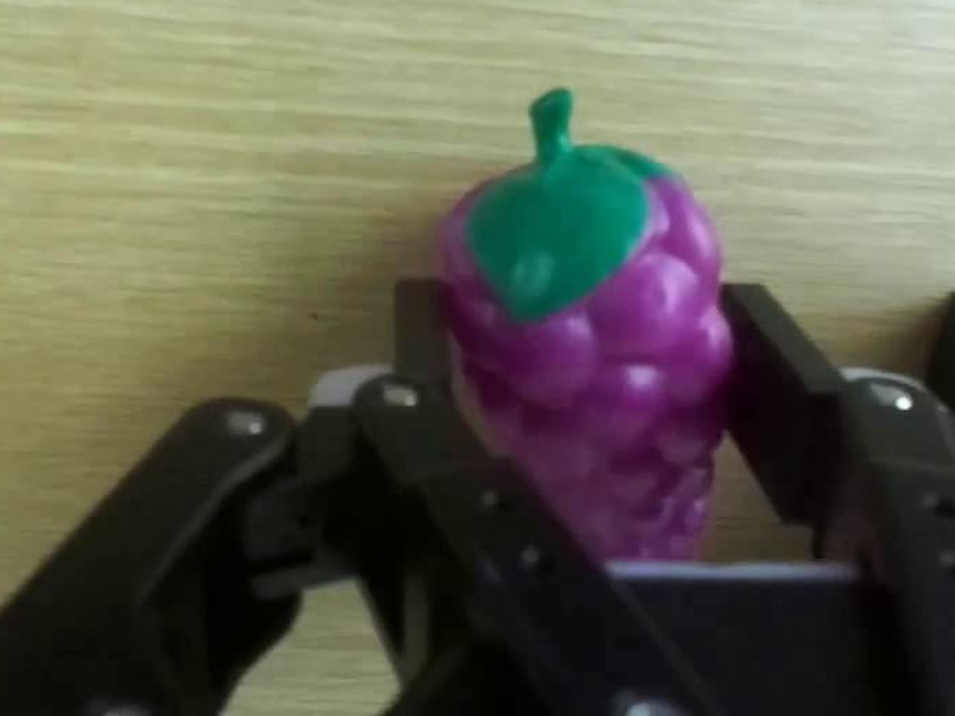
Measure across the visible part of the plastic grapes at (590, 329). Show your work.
Actual span ~ 3.8 cm
Edge pixels: (456, 350), (722, 309)
Apparent span = sqrt((722 - 456)**2 + (350 - 309)**2) = 269 px
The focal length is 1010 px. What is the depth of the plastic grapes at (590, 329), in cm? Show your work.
Depth = focal length * actual span / apparent span = 1010 * 3.8 / 269 = 14.3 cm
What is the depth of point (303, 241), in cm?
17.4
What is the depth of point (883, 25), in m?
0.189
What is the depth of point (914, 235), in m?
0.194
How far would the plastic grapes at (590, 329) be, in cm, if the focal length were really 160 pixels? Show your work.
Depth = focal length * actual span / apparent span = 160 * 3.8 / 269 = 2.3 cm
